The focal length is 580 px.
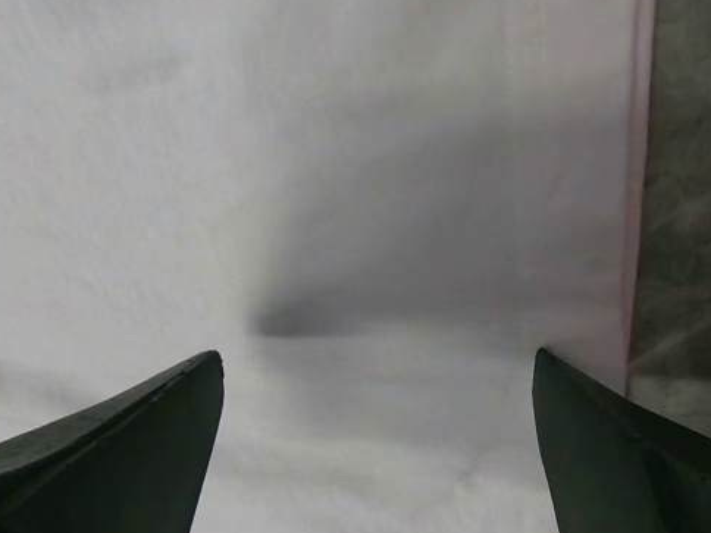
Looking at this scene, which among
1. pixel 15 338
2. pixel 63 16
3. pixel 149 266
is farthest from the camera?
pixel 15 338

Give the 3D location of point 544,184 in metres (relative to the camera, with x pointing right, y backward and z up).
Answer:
(0.043, -0.129, 0.019)

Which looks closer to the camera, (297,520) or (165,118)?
(165,118)

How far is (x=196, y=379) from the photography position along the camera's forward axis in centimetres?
13.0

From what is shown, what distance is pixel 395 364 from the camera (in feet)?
0.517

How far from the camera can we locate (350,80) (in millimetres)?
129

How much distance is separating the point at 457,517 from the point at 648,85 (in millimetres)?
135

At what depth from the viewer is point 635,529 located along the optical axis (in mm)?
79

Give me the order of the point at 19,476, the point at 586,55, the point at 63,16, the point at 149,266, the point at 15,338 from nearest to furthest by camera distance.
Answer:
1. the point at 19,476
2. the point at 586,55
3. the point at 63,16
4. the point at 149,266
5. the point at 15,338

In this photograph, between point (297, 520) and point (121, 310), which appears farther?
point (297, 520)

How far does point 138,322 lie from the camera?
170mm

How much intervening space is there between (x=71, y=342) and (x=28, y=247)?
0.102 feet

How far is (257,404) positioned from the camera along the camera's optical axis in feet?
0.570

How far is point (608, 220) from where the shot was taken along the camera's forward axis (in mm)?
130

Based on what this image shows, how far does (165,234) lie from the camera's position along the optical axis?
0.509ft

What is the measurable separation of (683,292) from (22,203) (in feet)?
0.562

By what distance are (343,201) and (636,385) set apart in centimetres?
9.0

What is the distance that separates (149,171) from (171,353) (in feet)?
0.179

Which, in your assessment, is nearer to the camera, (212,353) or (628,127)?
(628,127)

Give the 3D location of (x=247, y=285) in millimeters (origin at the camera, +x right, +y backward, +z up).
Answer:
(-29, -157, -5)

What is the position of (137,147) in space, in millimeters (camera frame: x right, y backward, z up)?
(-53, -146, 29)

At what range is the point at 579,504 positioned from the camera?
0.104 m

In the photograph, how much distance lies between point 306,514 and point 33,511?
0.425ft
